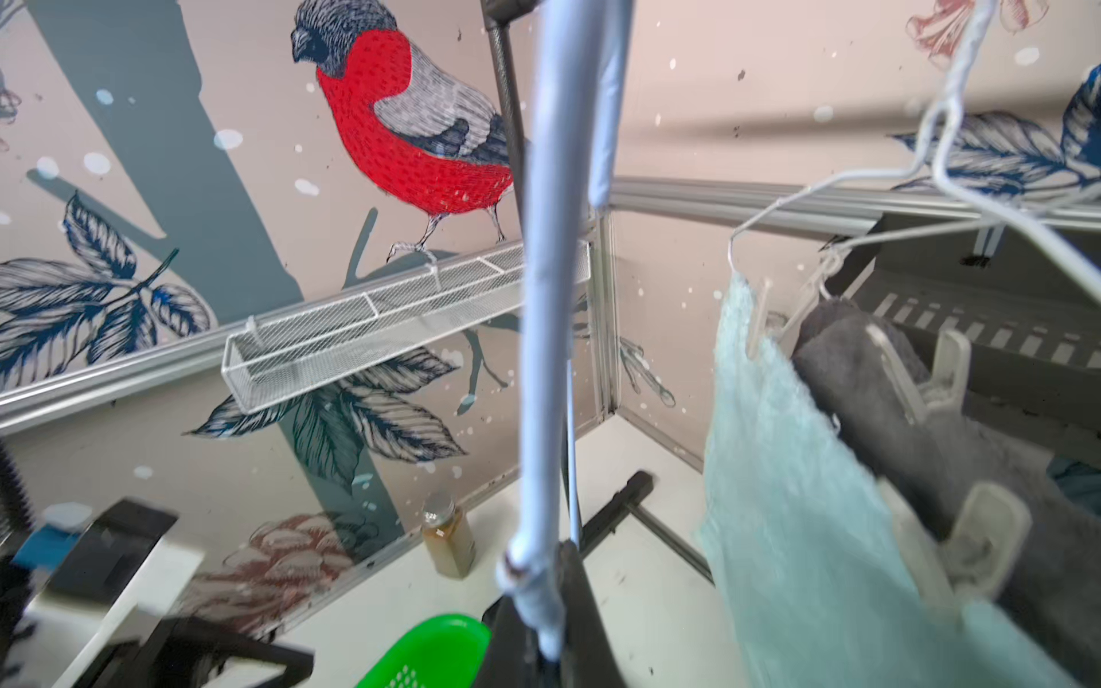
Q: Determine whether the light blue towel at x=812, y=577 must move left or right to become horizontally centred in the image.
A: left
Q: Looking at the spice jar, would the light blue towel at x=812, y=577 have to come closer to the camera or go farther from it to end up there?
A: farther
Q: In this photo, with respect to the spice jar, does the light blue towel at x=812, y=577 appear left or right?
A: right
